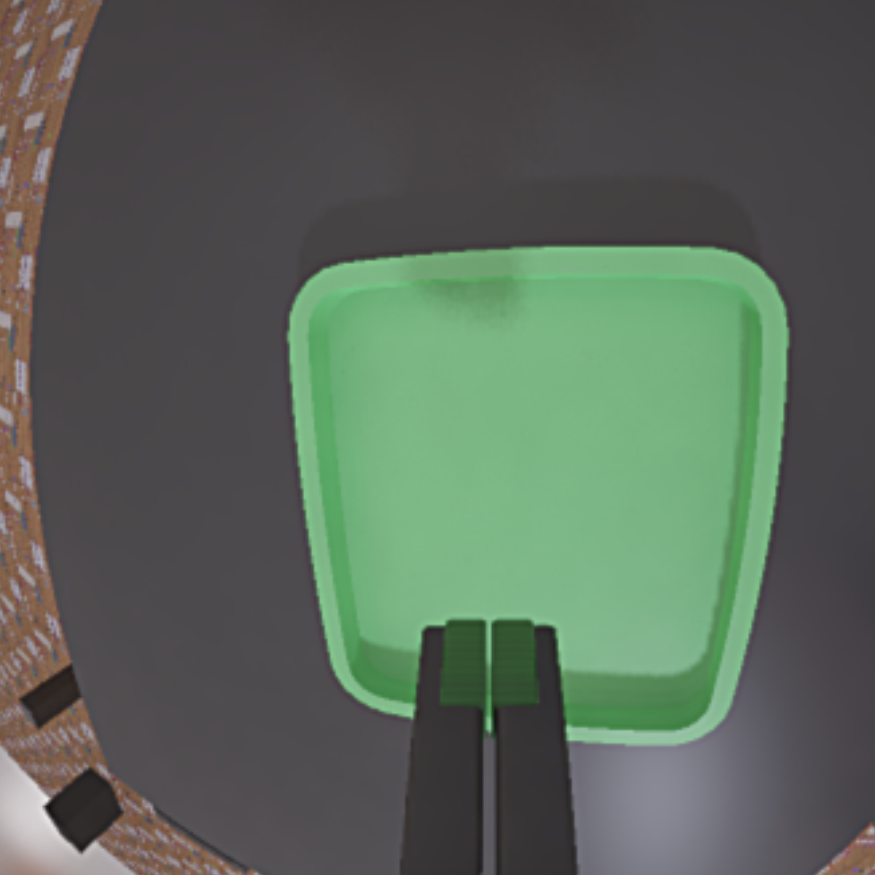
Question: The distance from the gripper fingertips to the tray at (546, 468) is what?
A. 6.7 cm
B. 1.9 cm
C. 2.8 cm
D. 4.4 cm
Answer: A.

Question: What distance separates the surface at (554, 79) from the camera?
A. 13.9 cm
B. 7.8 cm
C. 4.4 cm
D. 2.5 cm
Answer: A.

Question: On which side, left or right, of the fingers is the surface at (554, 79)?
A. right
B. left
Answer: A.

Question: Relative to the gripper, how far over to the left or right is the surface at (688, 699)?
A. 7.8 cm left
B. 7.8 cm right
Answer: B.

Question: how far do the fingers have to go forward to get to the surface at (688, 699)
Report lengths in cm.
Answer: 1.8 cm.

